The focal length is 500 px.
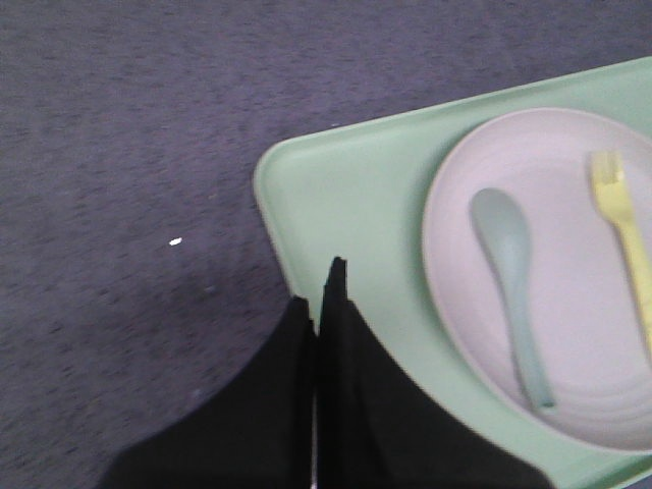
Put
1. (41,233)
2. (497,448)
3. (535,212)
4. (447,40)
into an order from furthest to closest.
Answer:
(447,40) → (535,212) → (41,233) → (497,448)

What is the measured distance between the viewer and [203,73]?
0.338m

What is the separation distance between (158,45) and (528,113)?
0.833 ft

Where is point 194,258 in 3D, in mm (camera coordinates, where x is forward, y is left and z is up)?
(300, 80, -22)

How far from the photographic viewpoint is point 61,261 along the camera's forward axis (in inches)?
11.29

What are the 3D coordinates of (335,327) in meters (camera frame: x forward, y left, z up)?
(0.107, -0.002, -0.023)

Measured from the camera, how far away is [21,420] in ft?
0.853

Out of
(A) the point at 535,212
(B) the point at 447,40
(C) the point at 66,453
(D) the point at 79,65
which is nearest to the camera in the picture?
(C) the point at 66,453

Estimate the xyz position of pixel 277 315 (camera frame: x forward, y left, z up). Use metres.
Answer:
(0.299, 0.029, -0.056)

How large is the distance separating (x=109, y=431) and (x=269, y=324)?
0.099 meters

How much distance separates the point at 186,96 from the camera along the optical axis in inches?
13.04

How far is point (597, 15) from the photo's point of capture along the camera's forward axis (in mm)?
424

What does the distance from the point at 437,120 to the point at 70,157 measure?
0.788 ft

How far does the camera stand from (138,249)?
0.972ft

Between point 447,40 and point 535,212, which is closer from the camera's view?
point 535,212

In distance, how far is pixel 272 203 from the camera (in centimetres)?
30.9

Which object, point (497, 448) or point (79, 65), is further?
point (79, 65)

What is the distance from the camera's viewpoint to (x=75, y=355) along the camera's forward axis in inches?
10.77

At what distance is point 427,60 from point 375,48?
4.0 centimetres

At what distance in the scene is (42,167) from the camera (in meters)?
0.300

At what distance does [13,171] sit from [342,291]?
0.265 metres

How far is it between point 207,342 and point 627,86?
1.219 feet

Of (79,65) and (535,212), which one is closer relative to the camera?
(79,65)
